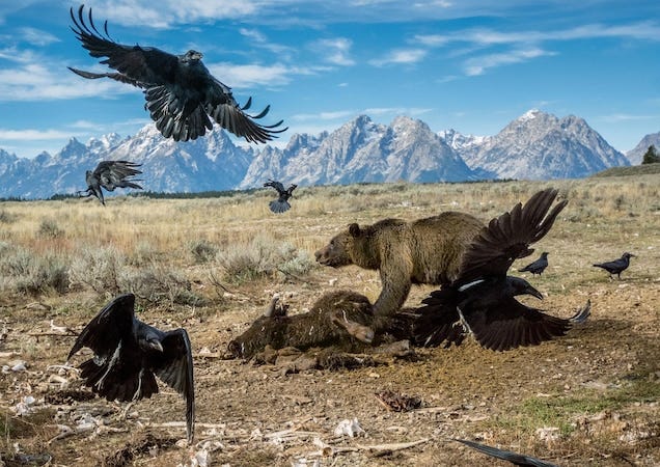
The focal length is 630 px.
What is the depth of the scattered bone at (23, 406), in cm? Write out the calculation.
Edge pixels: (15, 415), (34, 397)
True size ≈ 21.8 cm
Size in pixels = √((34 − 15)² + (415 − 397)²) = 26 px
Distance = focal length × true size / size in pixels = 630 × 21.8 / 26 = 528.2 cm
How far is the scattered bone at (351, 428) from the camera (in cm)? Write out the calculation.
Edge pixels: (333, 435), (365, 430)
True size ≈ 22.1 cm
Size in pixels = √((365 − 333)² + (435 − 430)²) = 32 px
Distance = focal length × true size / size in pixels = 630 × 22.1 / 32 = 435.1 cm
